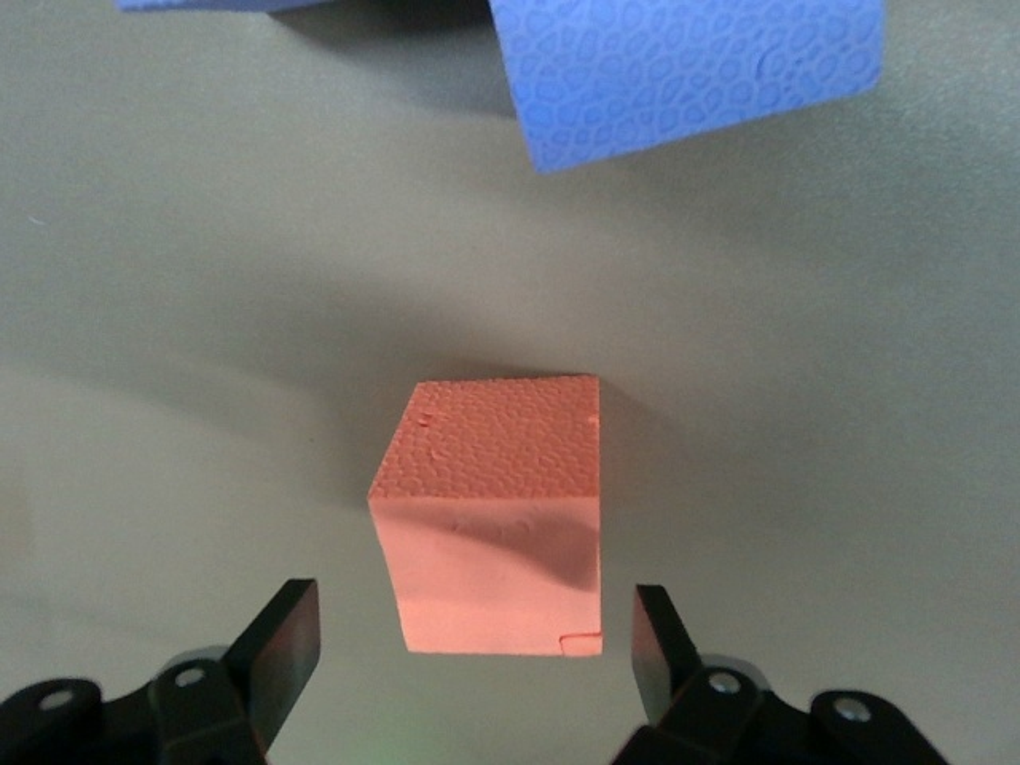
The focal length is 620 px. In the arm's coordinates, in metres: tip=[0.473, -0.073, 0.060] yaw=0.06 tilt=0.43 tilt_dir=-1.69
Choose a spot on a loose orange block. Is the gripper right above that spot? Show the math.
Loose orange block: at (496, 510)
Going straight down, the gripper lands at: (480, 594)
Offset right in the picture ≈ 0.005 m
Offset up in the picture ≈ 0.032 m
Picture right, in the arm's axes = (cos(yaw), sin(yaw)) = (cos(0.06), sin(0.06)) = (0.998, 0.060)
Picture up, in the arm's axes = (-sin(yaw), cos(yaw)) = (-0.060, 0.998)
Move = offset right × picture right + offset up × picture up = 0.005 × (0.998, 0.060) + 0.032 × (-0.060, 0.998) = (0.003, 0.032) m
New position = tip + move = (0.473, -0.073) + (0.003, 0.032) = (0.476, -0.041) m
Length of the move = √(0.003² + 0.032²) = 0.032 m
Lined up (within 0.02 m)? 0.032 ≥ 0.02, so no
